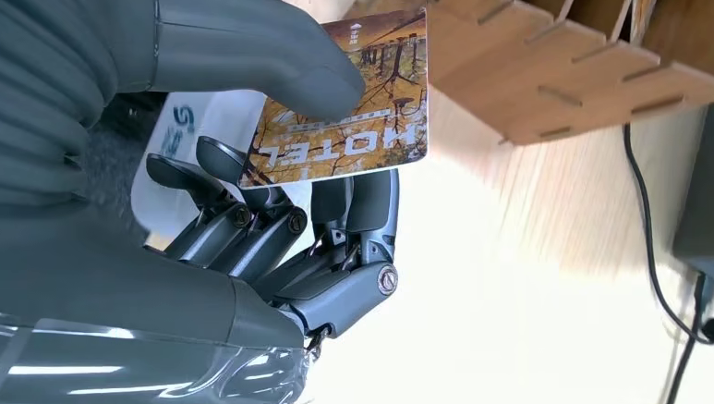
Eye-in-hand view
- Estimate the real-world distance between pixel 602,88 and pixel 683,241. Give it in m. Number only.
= 0.242
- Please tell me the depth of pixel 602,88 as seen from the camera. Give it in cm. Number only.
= 22.1
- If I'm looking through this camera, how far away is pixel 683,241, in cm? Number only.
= 36.6
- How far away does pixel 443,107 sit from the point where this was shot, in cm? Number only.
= 28.9
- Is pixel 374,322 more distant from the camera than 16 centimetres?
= Yep
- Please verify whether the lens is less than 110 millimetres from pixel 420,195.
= Nope
